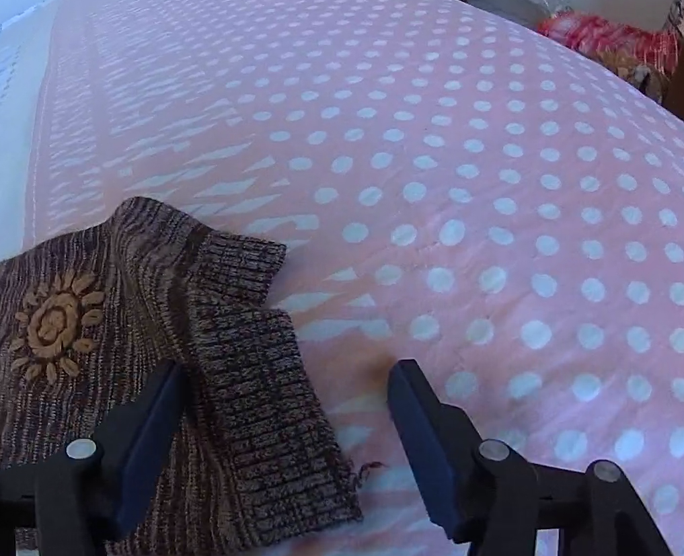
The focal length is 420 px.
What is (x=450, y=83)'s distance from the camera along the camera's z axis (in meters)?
0.209

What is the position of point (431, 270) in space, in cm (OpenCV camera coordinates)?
(3.1, -0.2, 14.3)

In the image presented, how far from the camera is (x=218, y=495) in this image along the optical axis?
0.101 metres

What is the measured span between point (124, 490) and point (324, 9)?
0.353 metres

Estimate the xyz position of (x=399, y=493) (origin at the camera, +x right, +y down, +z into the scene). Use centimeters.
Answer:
(1.7, 6.0, 10.3)

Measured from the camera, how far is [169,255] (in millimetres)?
139

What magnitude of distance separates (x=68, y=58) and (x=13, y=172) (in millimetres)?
214

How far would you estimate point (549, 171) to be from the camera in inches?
6.50

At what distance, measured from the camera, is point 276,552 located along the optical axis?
95mm

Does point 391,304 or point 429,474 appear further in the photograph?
point 391,304

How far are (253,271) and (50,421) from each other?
9.7cm

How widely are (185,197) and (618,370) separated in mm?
191

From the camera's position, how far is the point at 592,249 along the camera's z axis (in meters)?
0.141

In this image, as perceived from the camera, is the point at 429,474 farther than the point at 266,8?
No

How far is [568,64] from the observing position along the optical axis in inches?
8.63

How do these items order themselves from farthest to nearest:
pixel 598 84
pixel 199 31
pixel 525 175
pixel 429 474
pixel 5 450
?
pixel 199 31
pixel 598 84
pixel 525 175
pixel 5 450
pixel 429 474

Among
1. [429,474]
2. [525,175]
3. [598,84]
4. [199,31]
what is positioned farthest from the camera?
[199,31]

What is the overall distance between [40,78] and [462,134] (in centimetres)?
42.8

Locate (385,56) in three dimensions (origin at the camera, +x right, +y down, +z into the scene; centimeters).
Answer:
(3.1, -13.8, 23.2)

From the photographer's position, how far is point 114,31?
1.172 feet

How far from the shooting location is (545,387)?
0.116m

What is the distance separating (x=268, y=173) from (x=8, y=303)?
0.471 feet

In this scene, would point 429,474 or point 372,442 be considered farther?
point 372,442
